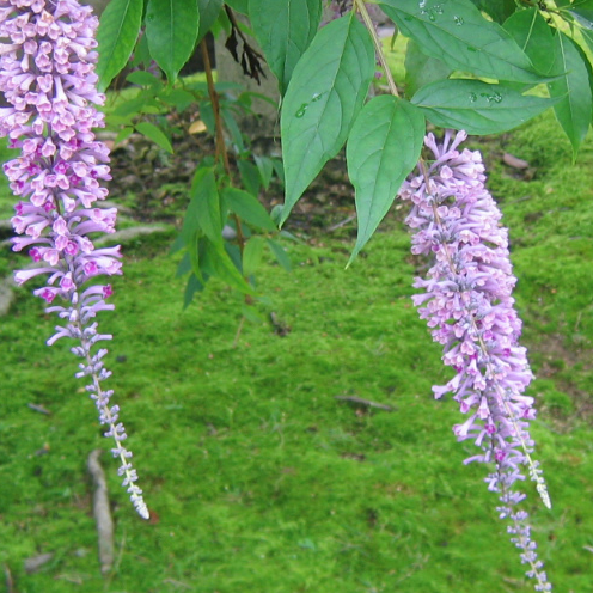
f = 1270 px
Query: How long is the green leaf at pixel 323,102 at its longest point?
Result: 10.2 cm
Query: The green leaf at pixel 323,102 is how far from the camera?
Result: 61.2 cm
